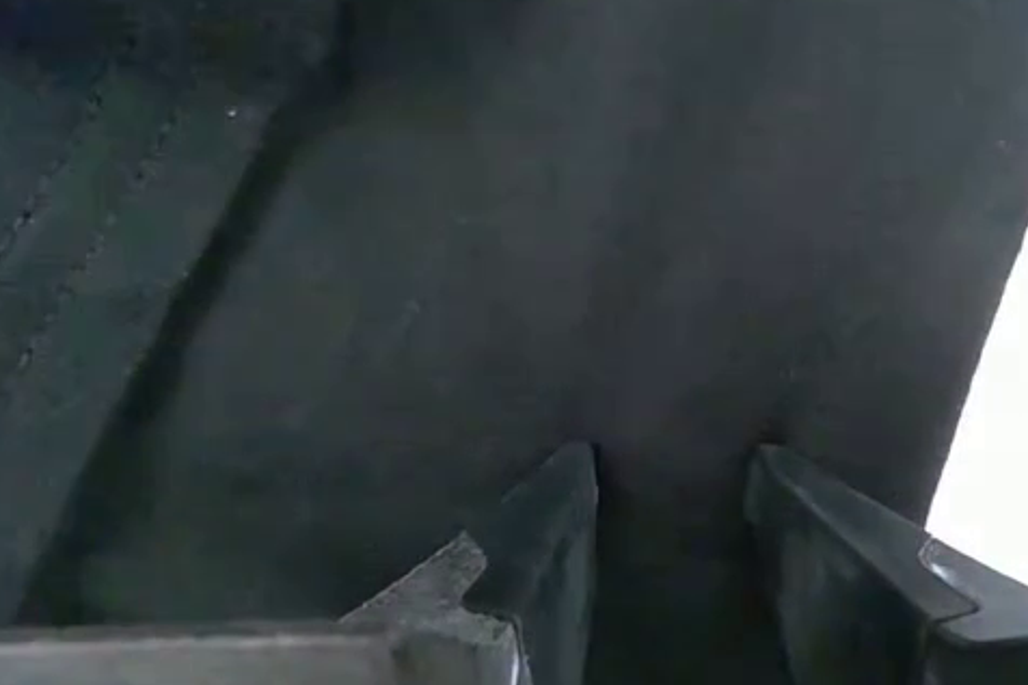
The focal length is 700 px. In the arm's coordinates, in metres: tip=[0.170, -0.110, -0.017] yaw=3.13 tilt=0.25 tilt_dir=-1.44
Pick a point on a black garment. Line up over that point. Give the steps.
Black garment: at (616, 215)
Where the gripper would land: (674, 480)
Offset right in the image ~ -0.009 m
Offset up in the image ~ 0.043 m
Image right, in the arm's axes = (cos(yaw), sin(yaw)) = (cos(3.13), sin(3.13)) = (-1.000, 0.012)
Image up, in the arm's axes = (-sin(yaw), cos(yaw)) = (-0.012, -1.000)
Move = offset right * image right + offset up * image up = -0.009 * (-1.000, 0.012) + 0.043 * (-0.012, -1.000) = (0.008, -0.043) m
Target = tip + move = (0.170, -0.110) + (0.008, -0.043) = (0.178, -0.153) m
Length of the move = sqrt(0.008**2 + (-0.043)**2) = 0.044 m
Lined up before the move (within 0.02 m)? 0.044 >= 0.02, so no
